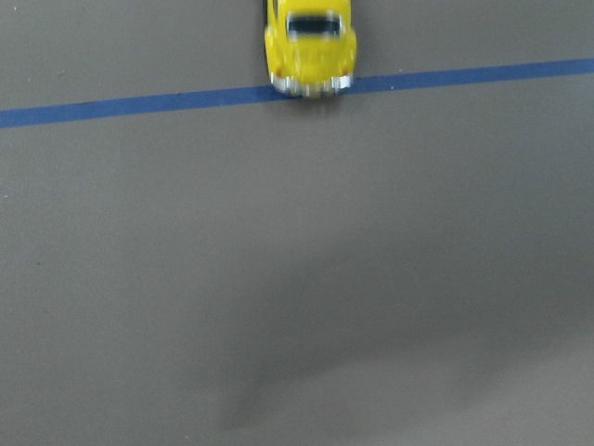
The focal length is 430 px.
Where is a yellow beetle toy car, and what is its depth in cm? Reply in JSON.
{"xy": [309, 42], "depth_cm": 20.7}
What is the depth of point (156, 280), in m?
0.192
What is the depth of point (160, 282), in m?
0.192
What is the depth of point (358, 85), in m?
0.236
